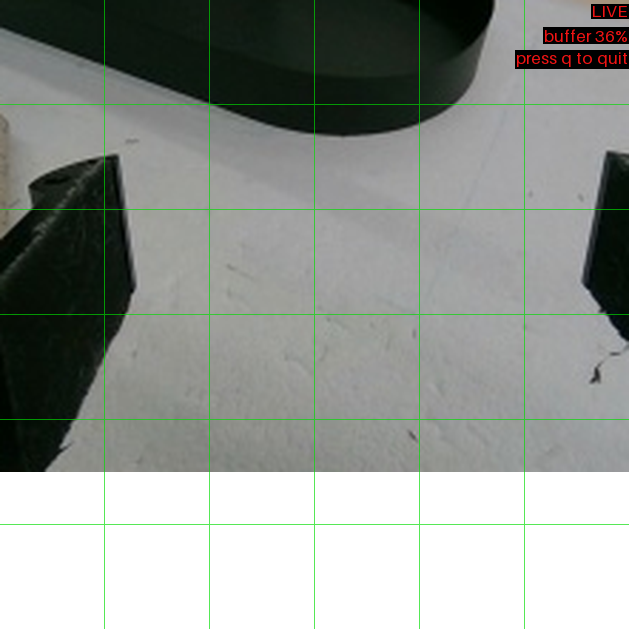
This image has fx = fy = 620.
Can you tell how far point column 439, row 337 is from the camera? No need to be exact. It's about 20 cm away.
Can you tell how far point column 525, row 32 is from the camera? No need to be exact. 33 cm.
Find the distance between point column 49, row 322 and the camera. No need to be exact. Depth: 8 cm.
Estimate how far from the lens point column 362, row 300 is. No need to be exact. Roughly 21 cm.
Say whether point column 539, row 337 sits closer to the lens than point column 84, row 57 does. yes
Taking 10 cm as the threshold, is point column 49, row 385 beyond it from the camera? no
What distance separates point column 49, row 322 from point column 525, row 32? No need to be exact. Best guess: 32 cm.
